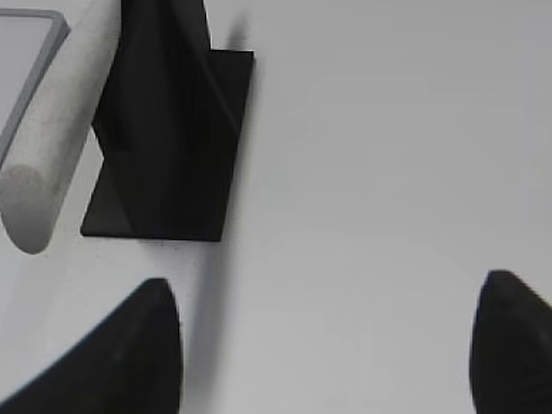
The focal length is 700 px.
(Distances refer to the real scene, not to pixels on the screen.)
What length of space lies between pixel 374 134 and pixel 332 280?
0.11 metres

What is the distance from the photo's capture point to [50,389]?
0.284ft

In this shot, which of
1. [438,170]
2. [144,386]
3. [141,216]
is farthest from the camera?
[438,170]

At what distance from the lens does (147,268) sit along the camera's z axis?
38.3cm

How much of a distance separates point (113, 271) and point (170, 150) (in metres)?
0.07

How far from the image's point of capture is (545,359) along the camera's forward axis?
0.09m

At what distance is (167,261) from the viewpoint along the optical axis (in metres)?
0.38

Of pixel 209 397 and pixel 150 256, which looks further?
pixel 150 256

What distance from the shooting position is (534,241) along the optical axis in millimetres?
376

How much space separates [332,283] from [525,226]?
0.12 m

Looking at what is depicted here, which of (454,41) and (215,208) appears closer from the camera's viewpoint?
(215,208)

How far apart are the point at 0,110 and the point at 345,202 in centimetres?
22.3

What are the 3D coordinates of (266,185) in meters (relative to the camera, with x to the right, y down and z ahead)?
(-0.005, -0.013, 0.410)

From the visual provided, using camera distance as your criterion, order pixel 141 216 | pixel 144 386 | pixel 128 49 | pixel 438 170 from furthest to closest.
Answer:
pixel 438 170 > pixel 141 216 > pixel 128 49 > pixel 144 386

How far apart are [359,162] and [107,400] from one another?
13.43 inches

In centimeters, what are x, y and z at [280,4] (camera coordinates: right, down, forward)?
(0.4, -14.8, 50.8)

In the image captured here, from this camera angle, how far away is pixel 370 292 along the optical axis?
364mm

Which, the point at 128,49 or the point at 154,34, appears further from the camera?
the point at 154,34

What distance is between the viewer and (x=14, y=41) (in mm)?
488

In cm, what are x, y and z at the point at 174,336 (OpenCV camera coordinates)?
(-1.6, 2.1, 11.4)

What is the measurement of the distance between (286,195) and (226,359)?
0.10 meters

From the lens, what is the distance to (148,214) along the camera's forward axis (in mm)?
372

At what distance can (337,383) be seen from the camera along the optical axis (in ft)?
1.11
